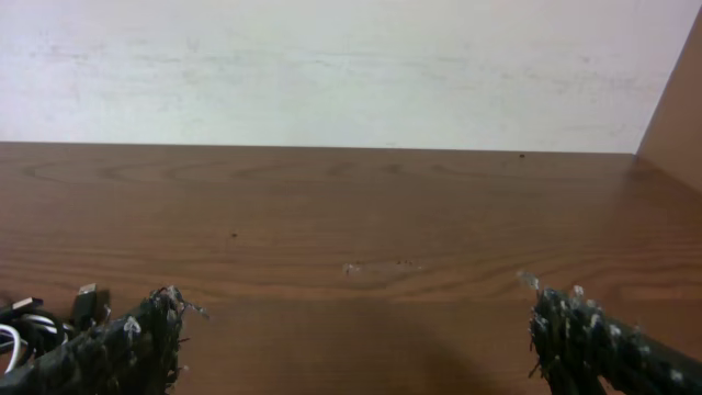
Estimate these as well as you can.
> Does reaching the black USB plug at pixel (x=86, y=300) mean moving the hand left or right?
Left
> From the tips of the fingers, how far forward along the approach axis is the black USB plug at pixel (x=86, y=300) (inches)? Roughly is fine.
6 inches
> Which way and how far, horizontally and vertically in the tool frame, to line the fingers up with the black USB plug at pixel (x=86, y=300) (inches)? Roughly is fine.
Left by 9 inches, down by 5 inches
